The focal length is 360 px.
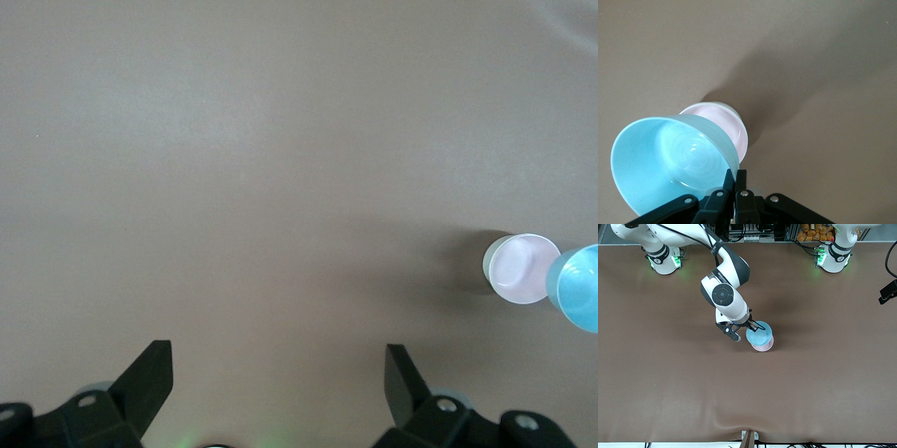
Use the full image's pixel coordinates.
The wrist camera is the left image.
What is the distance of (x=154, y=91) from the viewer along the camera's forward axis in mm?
592

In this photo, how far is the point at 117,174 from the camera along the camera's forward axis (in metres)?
0.614

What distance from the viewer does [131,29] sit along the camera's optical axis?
0.577m

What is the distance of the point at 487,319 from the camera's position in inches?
25.95

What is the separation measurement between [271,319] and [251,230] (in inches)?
6.61

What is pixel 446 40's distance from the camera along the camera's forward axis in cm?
58.3

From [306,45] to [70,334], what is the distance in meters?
0.658

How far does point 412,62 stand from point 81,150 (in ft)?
1.870

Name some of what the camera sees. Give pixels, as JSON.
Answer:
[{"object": "blue bowl", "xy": [581, 288]}]

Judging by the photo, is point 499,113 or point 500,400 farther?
point 500,400

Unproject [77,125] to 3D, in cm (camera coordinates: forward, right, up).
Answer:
(60.0, -37.6, 17.2)

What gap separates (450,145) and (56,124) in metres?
0.663

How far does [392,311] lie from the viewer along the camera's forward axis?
65.5cm

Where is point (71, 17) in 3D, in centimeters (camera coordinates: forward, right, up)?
(57.3, -36.8, 33.7)

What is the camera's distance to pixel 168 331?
66.0 centimetres

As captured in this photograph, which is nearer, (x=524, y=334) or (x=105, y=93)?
(x=105, y=93)

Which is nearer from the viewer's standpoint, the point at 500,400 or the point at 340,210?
the point at 340,210

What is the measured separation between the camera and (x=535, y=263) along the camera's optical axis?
2.046 ft
